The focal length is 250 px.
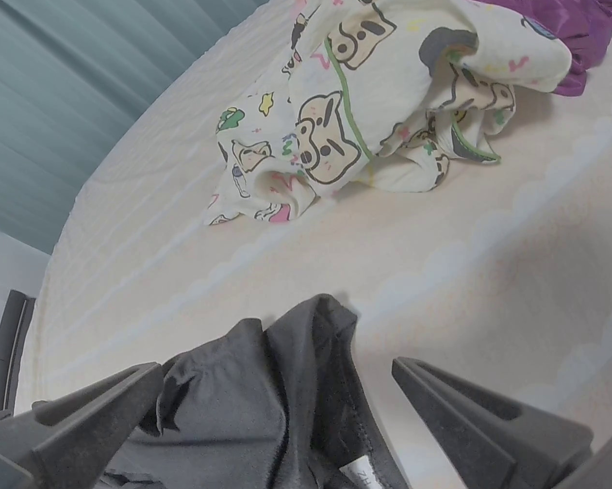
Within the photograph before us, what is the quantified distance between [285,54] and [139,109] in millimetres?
1474

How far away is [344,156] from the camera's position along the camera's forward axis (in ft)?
0.43

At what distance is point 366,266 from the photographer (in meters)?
0.14

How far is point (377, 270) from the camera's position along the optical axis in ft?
0.45

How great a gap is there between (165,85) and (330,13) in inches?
56.82

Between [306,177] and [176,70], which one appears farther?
[176,70]

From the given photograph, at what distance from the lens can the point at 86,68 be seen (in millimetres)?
837

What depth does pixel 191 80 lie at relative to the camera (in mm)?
628

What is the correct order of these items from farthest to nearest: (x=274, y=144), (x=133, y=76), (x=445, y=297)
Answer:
(x=133, y=76), (x=274, y=144), (x=445, y=297)

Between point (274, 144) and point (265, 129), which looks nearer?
point (274, 144)

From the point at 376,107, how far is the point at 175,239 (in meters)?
0.23

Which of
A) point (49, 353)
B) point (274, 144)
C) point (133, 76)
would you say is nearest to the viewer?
point (274, 144)

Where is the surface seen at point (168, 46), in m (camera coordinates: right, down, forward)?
(-0.670, -1.016, 0.946)

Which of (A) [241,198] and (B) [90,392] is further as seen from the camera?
(A) [241,198]

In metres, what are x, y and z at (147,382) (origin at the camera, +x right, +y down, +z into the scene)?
(-0.055, 0.050, 0.072)

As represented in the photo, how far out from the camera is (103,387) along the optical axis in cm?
5.5

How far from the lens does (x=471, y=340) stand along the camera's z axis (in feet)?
0.33

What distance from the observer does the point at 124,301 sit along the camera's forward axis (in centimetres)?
26.1

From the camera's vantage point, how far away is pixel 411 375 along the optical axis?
0.08 m

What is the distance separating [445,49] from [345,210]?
0.10 meters

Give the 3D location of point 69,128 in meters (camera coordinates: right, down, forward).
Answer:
(-1.417, -0.717, 1.029)

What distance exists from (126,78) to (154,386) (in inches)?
62.36

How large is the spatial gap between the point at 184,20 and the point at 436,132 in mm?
1433
